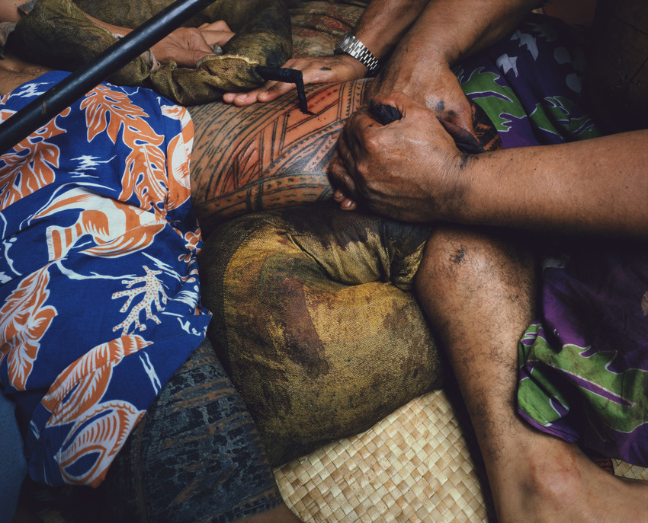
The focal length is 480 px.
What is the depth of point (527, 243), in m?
0.46
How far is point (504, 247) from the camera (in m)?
0.45
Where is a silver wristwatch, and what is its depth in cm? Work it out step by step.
Pixel: (357, 52)
Edge pixels: (341, 39), (377, 68)
Size in pixels = √((377 − 341)² + (68 − 39)²) = 46 px
Actual size ≈ 6.0 cm
Depth = focal length × actual size ÷ size in pixels = 480 × 6.0 ÷ 46 = 62.6 cm
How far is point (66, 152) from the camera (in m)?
0.42
